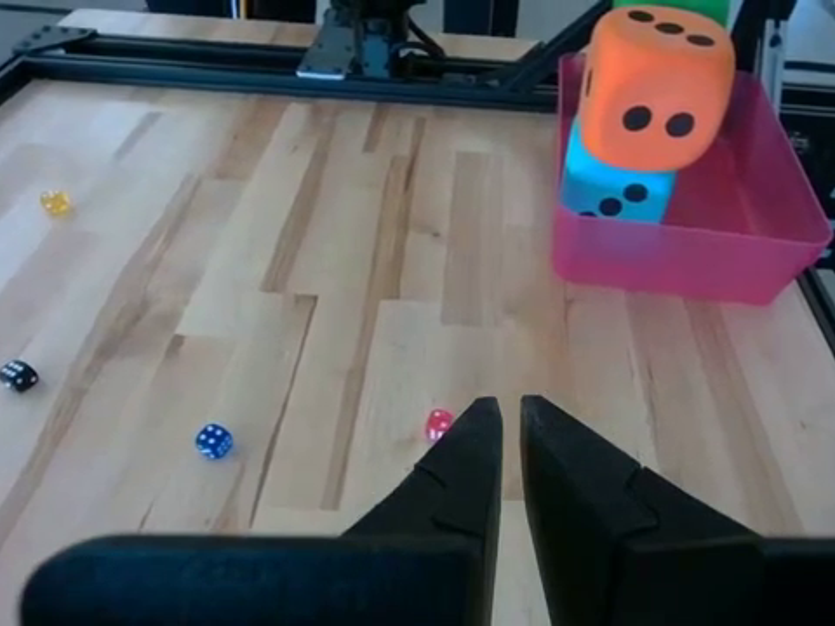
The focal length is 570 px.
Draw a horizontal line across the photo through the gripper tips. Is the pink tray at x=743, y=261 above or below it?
The pink tray at x=743, y=261 appears above the gripper tips in the photo.

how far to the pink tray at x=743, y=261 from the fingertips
0.327 m away.

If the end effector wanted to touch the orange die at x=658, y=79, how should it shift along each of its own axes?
0.105 m to the right, 0.075 m up and 0.260 m forward from the fingertips.

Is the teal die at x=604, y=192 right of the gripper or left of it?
For the teal die at x=604, y=192, it's right.

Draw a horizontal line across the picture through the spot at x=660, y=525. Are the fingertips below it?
No.

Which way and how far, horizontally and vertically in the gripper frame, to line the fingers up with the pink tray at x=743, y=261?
The alignment correction needed for the pink tray at x=743, y=261 in the gripper frame is 0.179 m to the right and 0.037 m down.

